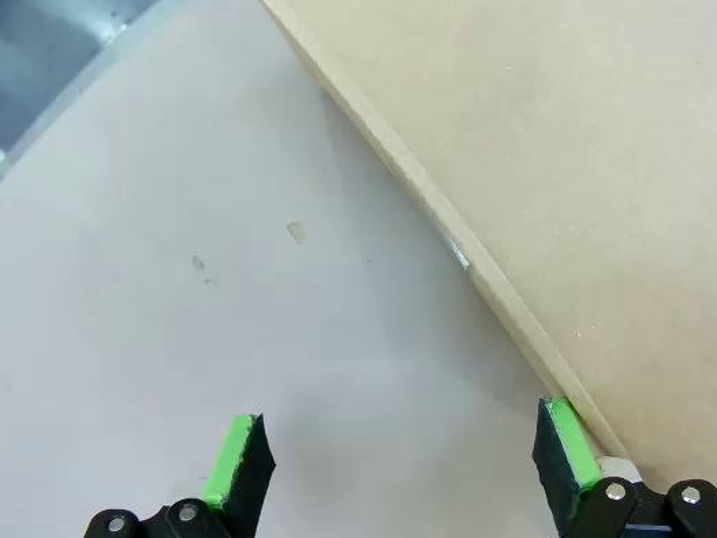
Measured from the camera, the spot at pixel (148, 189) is 0.277 m away.
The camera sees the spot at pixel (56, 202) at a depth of 0.293 m.
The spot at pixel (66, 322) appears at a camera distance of 0.280 m.
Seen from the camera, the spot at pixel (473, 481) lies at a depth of 0.220 m.
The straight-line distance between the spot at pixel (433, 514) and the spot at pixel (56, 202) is 0.304 m.
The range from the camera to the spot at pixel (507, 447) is 0.219 m.
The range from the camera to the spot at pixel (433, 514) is 0.222 m.
